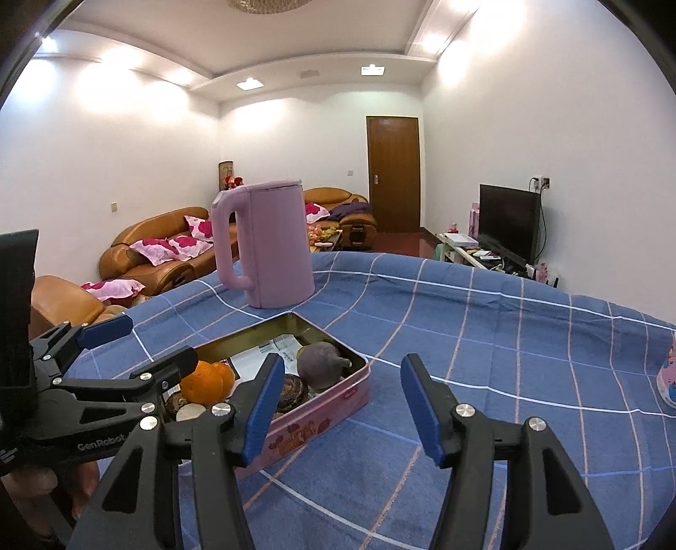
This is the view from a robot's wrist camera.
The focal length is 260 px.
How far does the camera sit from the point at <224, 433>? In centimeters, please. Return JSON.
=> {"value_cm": 7}
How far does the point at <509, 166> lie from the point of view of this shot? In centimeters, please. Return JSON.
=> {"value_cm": 154}
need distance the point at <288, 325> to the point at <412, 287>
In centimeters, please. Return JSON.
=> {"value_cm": 21}
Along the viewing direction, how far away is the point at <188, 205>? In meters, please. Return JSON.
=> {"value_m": 3.16}
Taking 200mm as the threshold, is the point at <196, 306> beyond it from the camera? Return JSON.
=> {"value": true}
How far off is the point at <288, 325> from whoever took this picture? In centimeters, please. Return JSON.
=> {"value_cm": 34}
